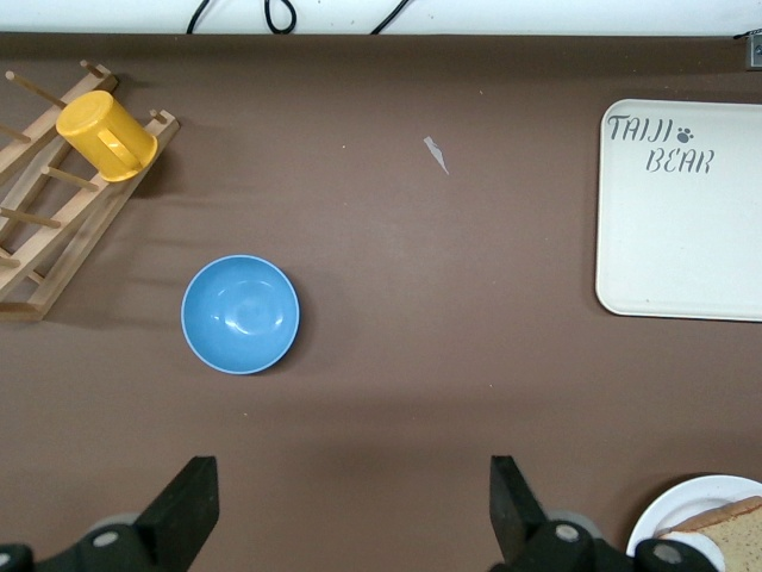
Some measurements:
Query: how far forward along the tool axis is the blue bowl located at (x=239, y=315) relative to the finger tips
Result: Roughly 39.5 centimeters.
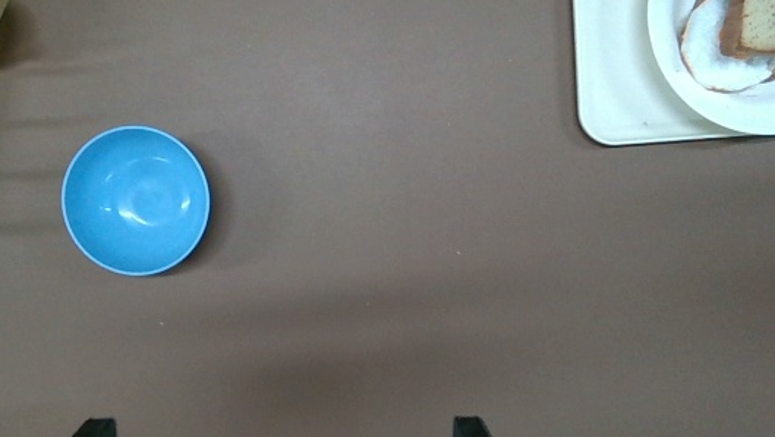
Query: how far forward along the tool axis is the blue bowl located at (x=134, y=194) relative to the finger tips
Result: Roughly 38.8 centimeters.
